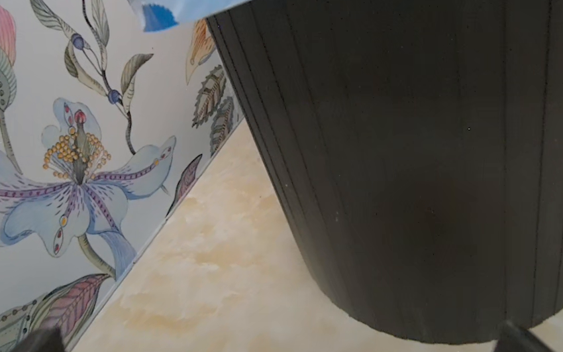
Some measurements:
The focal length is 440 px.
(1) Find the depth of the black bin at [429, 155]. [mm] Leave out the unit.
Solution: 168
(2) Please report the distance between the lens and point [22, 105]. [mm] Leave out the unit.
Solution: 333
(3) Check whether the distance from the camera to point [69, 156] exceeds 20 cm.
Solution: Yes.
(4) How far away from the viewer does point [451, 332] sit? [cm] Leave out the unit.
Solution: 23.6
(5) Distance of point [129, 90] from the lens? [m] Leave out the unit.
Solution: 0.423
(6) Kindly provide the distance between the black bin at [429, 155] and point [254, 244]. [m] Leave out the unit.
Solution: 0.190
